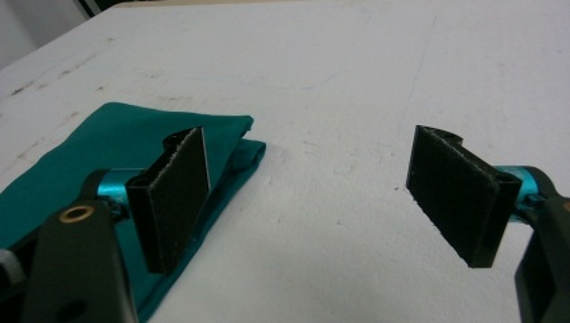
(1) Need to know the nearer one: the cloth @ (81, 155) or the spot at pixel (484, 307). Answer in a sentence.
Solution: In the depth comparison of the cloth @ (81, 155) and the spot at pixel (484, 307), the closer one is the spot at pixel (484, 307).
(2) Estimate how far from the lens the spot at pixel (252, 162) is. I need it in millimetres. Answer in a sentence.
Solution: The distance from the camera to the spot at pixel (252, 162) is 221 mm.
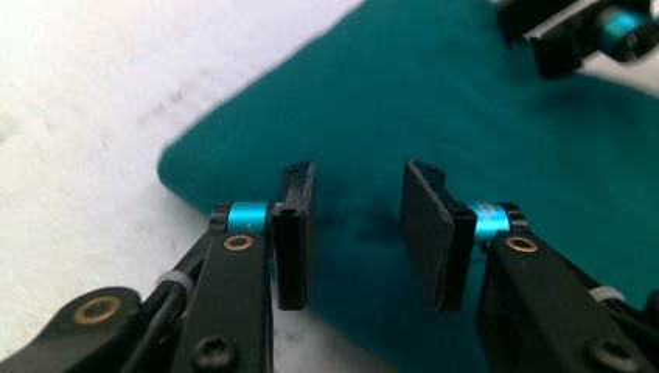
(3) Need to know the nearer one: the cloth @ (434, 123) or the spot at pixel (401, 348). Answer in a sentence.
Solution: In the depth comparison of the cloth @ (434, 123) and the spot at pixel (401, 348), the closer one is the spot at pixel (401, 348).
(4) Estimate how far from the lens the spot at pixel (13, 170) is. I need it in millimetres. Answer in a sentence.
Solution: The distance from the camera to the spot at pixel (13, 170) is 136 mm.
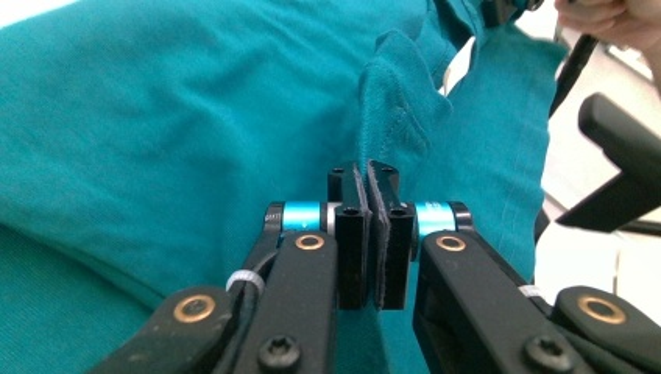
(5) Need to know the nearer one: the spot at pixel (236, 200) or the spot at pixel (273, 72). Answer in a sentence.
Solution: In the depth comparison of the spot at pixel (236, 200) and the spot at pixel (273, 72), the closer one is the spot at pixel (236, 200).
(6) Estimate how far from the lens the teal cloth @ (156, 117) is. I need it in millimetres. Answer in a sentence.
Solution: The distance from the camera to the teal cloth @ (156, 117) is 132 mm.
